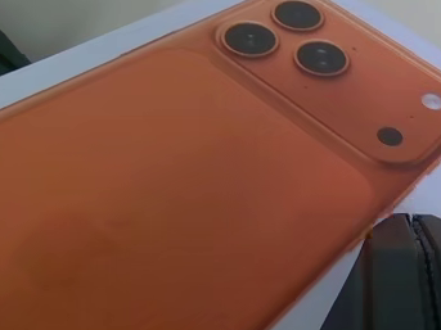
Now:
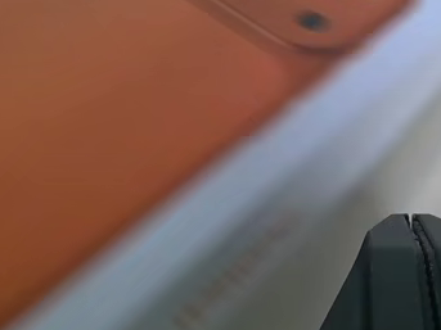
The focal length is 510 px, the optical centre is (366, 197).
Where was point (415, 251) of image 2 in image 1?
on the gripper
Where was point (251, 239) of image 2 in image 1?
hidden
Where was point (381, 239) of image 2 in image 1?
on the gripper
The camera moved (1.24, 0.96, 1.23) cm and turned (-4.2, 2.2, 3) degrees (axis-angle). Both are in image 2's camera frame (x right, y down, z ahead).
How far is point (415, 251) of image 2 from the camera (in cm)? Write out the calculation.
Same point in image 1: it moves with the camera, so can't triangulate
Depth by eye ≈ 7.7 cm
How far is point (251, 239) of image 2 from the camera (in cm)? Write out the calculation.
Same point in image 1: hidden, so can't triangulate
Depth by eye ≈ 9.9 cm
